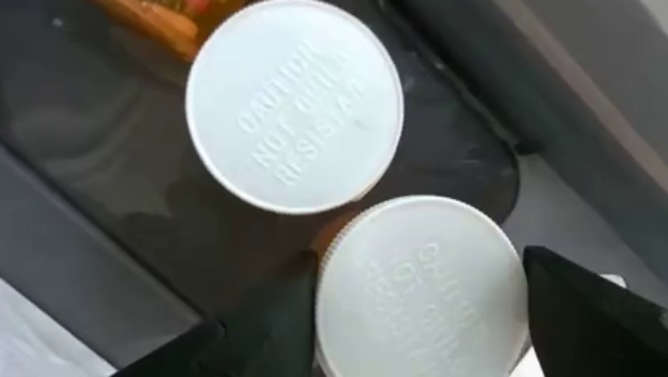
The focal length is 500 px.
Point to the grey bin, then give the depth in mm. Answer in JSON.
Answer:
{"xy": [34, 180], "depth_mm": 161}

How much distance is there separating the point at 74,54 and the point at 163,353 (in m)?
0.130

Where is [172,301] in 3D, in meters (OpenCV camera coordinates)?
(-0.052, 0.037, 0.168)

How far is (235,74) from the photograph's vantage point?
10.2cm

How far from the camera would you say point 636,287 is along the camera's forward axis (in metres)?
0.198

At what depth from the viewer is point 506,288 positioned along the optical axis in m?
0.102

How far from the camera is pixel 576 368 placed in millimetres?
79

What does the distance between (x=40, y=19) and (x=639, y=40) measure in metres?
0.173

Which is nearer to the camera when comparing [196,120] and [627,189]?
[196,120]

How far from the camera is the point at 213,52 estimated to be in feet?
0.335

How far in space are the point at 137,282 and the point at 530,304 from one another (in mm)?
123

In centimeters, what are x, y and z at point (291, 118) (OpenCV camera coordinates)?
(-0.8, -1.4, 10.4)

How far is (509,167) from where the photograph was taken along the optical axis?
0.187 meters

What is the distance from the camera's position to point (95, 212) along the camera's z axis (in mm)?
164

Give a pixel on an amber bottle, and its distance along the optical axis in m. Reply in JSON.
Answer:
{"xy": [422, 307], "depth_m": 0.100}

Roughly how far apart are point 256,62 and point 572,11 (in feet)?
0.273

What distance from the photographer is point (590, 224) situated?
0.196 meters

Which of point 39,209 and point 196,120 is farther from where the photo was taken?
point 39,209

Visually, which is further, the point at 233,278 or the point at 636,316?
the point at 233,278
